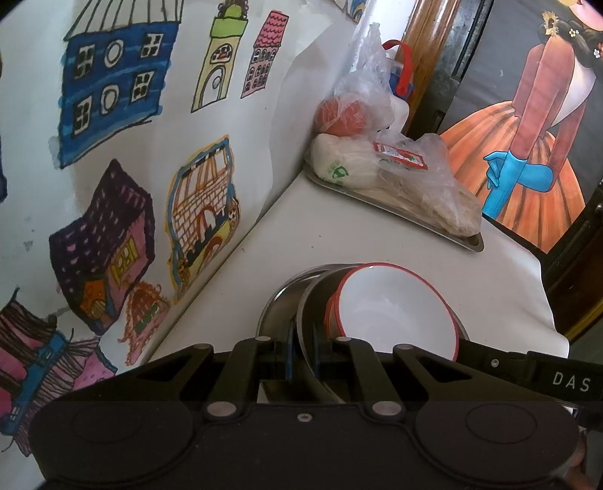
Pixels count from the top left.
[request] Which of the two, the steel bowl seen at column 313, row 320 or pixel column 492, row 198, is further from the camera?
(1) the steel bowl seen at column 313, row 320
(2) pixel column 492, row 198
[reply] 2
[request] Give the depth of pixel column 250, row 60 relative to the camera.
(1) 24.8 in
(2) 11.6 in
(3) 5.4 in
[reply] 3
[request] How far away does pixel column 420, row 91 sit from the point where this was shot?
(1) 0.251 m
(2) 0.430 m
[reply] 2
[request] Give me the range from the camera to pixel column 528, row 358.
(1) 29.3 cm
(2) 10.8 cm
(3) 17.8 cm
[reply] 2
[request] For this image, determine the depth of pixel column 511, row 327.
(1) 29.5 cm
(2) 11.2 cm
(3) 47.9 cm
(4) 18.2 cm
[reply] 1
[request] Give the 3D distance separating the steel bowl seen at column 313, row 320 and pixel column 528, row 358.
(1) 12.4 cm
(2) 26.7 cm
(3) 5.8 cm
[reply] 1
